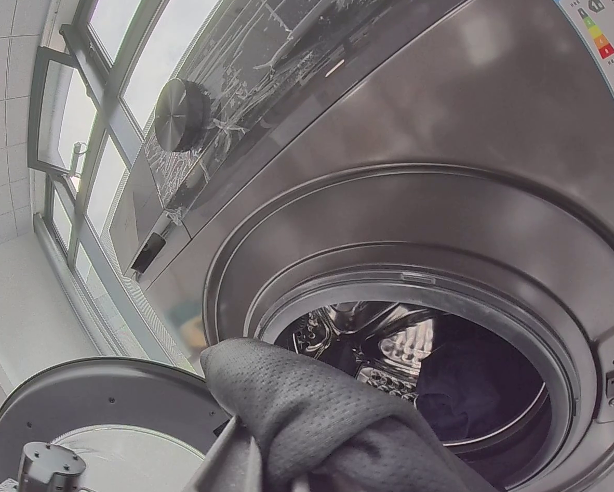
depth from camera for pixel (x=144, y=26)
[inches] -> 40.4 in.
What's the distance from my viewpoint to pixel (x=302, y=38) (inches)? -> 5.1 in.
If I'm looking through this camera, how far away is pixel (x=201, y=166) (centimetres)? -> 20.1 cm.
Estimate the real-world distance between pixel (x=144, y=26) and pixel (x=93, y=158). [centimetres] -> 114.9 cm.
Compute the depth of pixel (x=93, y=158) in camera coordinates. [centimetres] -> 166.3 cm.
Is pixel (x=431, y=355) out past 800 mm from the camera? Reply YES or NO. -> NO.
